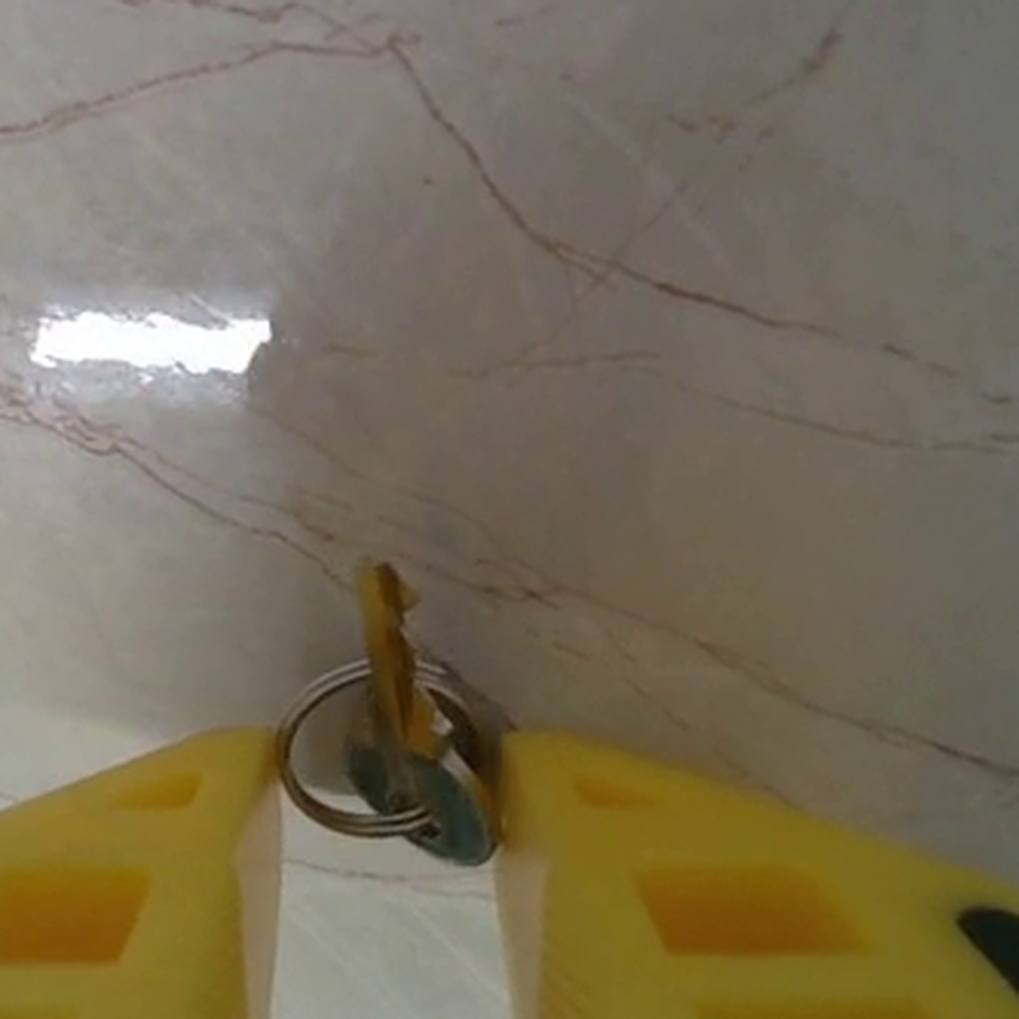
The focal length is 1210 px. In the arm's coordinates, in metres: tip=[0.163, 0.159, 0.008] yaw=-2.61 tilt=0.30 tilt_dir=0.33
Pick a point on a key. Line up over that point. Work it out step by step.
Key: at (387, 671)
Where the gripper would land: (384, 788)
Error right in the image ≈ 0.000 m
Error up in the image ≈ 0.010 m
Image right, in the arm's axes = (cos(yaw), sin(yaw)) = (cos(-2.61), sin(-2.61)) = (-0.862, -0.507)
Image up, in the arm's axes = (-sin(yaw), cos(yaw)) = (0.507, -0.862)
Move = error right · image right + error up · image up = 0.000 · (-0.862, -0.507) + 0.010 · (0.507, -0.862) = (0.005, -0.009) m
Goal = tip + move = (0.163, 0.159) + (0.005, -0.009) = (0.168, 0.150) m
Distance to move = √(0.005² + (-0.009)²) = 0.010 m
Lined up already (within 0.02 m)? 0.010 < 0.02, so yes
